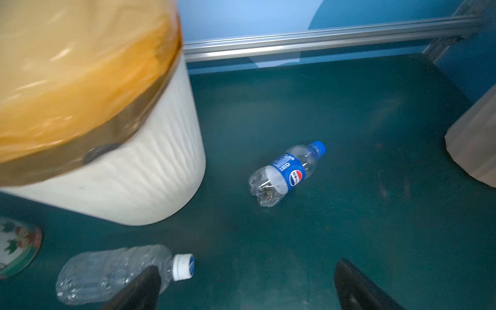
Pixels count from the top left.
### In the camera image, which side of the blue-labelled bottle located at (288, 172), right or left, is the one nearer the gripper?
Left.

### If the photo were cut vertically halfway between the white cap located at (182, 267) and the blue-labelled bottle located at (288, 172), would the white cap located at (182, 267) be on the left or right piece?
Left.

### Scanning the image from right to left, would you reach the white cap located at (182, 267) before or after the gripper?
After.

